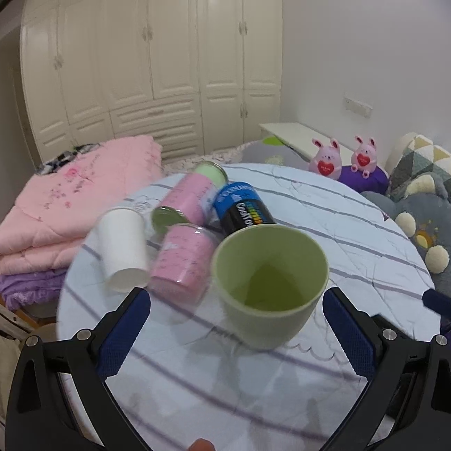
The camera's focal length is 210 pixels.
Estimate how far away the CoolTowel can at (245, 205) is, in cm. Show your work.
Actual size ≈ 5.8 cm
Edges: (218, 216), (261, 200)
Size in pixels = √((261 − 218)² + (216 − 200)²) = 46 px
Depth = focal length × actual size / size in pixels = 210 × 5.8 / 46 = 26.5 cm
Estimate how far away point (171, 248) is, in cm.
21.0
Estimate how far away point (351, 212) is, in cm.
33.5
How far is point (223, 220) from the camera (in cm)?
26.5
